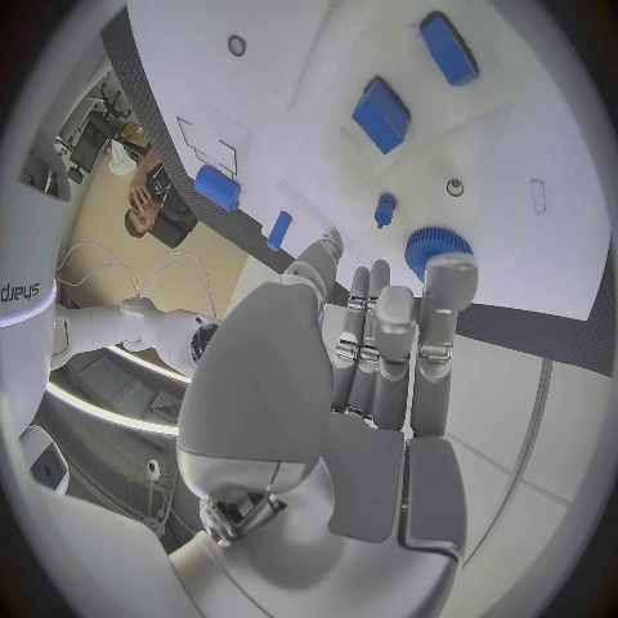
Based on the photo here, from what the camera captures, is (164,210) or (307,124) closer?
(307,124)

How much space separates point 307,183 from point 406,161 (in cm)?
8.9

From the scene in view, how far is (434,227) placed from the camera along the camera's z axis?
0.108 metres

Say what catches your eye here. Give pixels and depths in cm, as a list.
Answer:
- blue toothed wheel (435,245): 11.0 cm

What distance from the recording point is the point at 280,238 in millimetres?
186

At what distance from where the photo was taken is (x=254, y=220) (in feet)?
1.055

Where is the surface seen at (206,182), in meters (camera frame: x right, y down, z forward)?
(-0.131, -0.130, 0.175)

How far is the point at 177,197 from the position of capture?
844mm

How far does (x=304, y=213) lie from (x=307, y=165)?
0.048 meters

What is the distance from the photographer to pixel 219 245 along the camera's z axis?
150.2 centimetres

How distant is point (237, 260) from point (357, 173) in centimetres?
175.3

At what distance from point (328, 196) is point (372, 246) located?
66 millimetres

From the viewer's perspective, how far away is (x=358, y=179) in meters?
0.110

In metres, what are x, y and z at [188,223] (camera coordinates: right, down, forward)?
(-0.991, -0.569, 1.146)

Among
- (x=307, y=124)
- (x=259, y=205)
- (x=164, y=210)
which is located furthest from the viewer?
(x=164, y=210)

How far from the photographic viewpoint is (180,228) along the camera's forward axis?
1120 millimetres

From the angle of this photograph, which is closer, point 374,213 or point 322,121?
point 322,121

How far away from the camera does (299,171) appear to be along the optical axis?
13.3 cm
